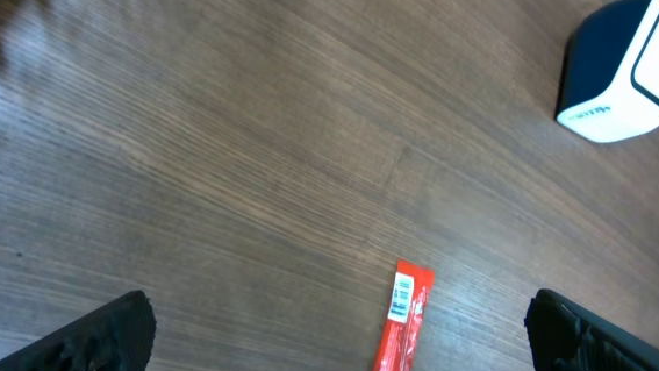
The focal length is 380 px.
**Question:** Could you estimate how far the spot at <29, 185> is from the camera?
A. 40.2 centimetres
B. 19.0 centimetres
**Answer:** B.

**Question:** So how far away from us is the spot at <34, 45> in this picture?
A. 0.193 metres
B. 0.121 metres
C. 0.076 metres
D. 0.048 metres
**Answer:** A.

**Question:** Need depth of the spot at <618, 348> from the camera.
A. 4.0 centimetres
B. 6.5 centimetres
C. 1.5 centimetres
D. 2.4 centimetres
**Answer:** B.

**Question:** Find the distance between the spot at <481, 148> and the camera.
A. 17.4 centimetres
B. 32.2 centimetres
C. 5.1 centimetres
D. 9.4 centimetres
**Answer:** B.

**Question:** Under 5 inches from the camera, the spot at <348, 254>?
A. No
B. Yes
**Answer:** A.

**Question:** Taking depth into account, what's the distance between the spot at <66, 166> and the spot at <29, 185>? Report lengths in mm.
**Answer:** 18 millimetres

